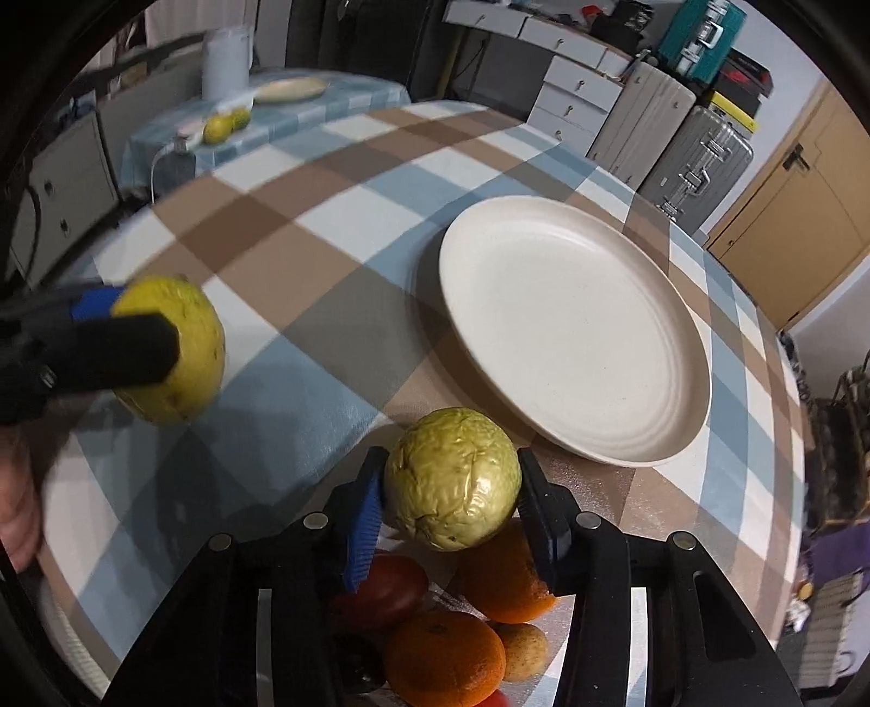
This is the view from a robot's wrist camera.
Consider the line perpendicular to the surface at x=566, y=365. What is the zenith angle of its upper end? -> About 0°.
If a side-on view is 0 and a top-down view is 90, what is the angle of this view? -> About 57°.
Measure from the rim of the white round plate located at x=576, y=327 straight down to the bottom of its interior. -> About 2.3 cm.
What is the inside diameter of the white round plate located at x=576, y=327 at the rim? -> About 19.1 cm.
